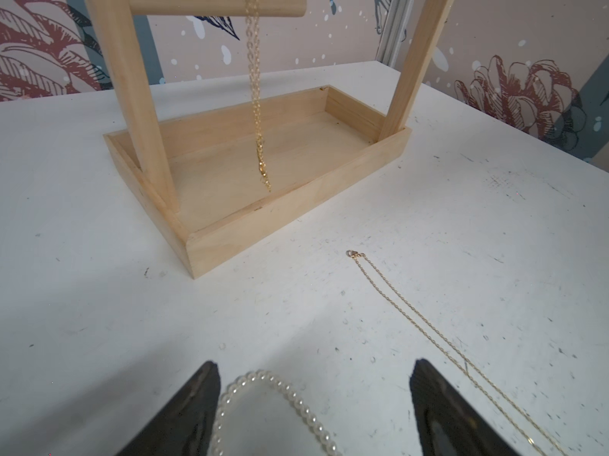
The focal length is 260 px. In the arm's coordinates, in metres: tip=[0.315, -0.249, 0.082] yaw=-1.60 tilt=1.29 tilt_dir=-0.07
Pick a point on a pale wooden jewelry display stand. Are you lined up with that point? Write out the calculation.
Pale wooden jewelry display stand: pixel (192, 176)
Spot straight below the gripper: (295, 420)
Offset right in the picture ≈ -0.118 m
Offset up in the picture ≈ 0.188 m
Picture right, in the arm's axes = (cos(yaw), sin(yaw)) = (cos(-1.60), sin(-1.60)) = (-0.029, -1.000)
Picture up, in the arm's axes = (-sin(yaw), cos(yaw)) = (1.000, -0.029)
Move = offset right × picture right + offset up × picture up = -0.118 × (-0.029, -1.000) + 0.188 × (1.000, -0.029) = (0.191, 0.113) m
New position = tip + move = (0.315, -0.249) + (0.191, 0.113) = (0.506, -0.136) m
Distance to move = √(0.191² + 0.113²) = 0.222 m
Lined up (within 0.02 m)? 0.222 ≥ 0.02, so no
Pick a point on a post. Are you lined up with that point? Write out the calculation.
Post: pixel (404, 96)
Spot straight below the gripper: (295, 420)
Offset right in the picture ≈ 0.105 m
Offset up in the picture ≈ 0.285 m
Picture right, in the arm's axes = (cos(yaw), sin(yaw)) = (cos(-1.60), sin(-1.60)) = (-0.029, -1.000)
Picture up, in the arm's axes = (-sin(yaw), cos(yaw)) = (1.000, -0.029)
Move = offset right × picture right + offset up × picture up = 0.105 × (-0.029, -1.000) + 0.285 × (1.000, -0.029) = (0.282, -0.113) m
New position = tip + move = (0.315, -0.249) + (0.282, -0.113) = (0.597, -0.362) m
Distance to move = √(0.282² + (-0.113)²) = 0.304 m
Lined up (within 0.02 m)? 0.304 ≥ 0.02, so no
